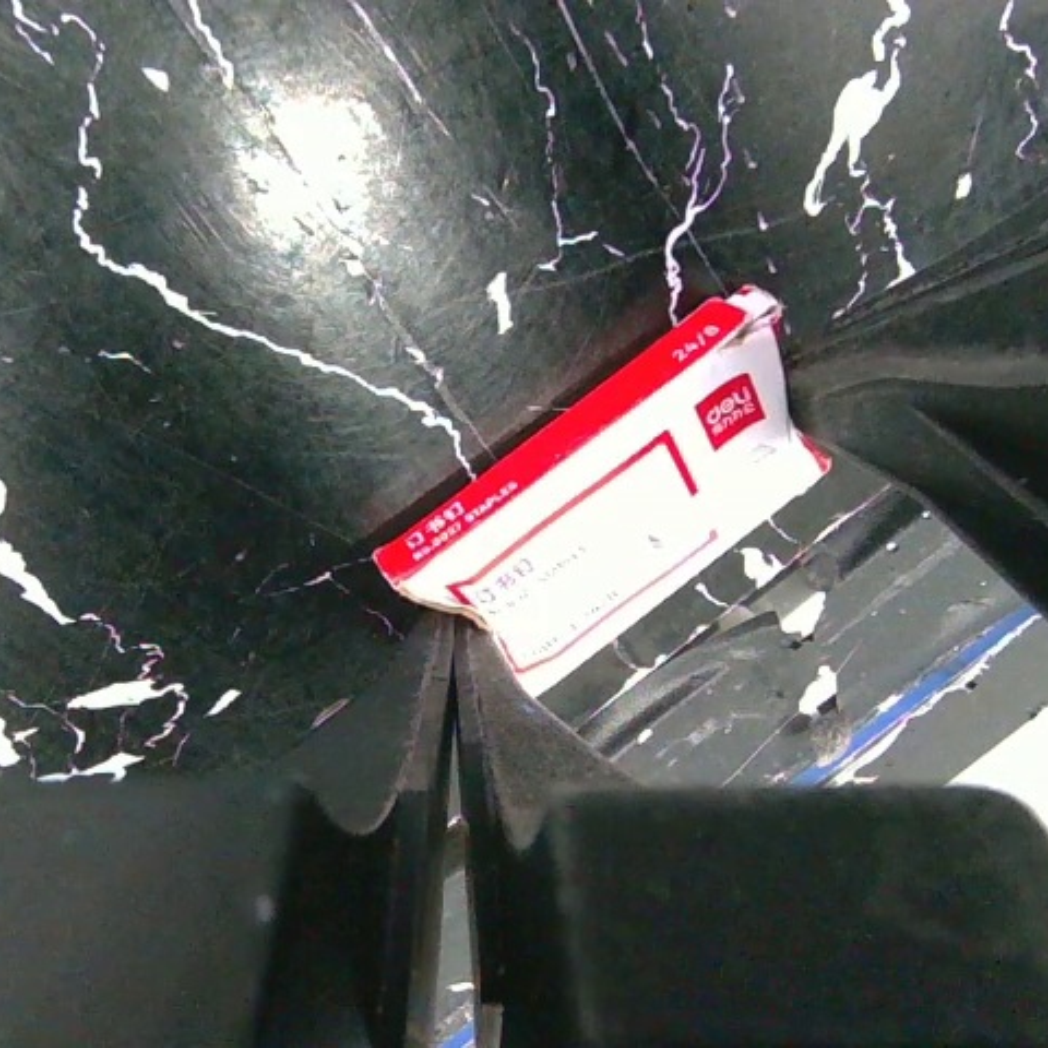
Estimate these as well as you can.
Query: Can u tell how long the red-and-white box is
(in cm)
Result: approx. 6.1 centimetres
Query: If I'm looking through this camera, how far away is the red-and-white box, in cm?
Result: approx. 13.4 centimetres
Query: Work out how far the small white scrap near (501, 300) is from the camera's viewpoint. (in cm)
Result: approx. 12.3 centimetres
